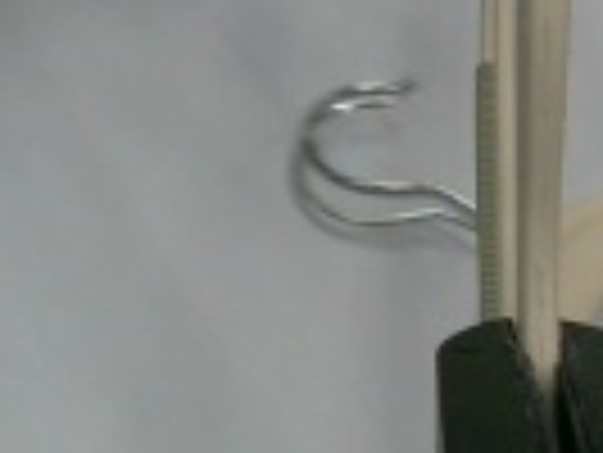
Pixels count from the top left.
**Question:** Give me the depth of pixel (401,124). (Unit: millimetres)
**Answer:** Roughly 311 millimetres.

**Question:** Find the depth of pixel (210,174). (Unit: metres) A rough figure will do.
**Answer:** The depth is 0.30 metres.

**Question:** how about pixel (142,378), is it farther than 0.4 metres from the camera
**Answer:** no

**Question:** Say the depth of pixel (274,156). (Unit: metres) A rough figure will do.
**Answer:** I'd say 0.30 metres.

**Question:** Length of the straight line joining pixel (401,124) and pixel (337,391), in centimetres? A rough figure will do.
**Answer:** Roughly 10 centimetres.

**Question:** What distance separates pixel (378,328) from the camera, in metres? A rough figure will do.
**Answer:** Roughly 0.26 metres from the viewpoint.

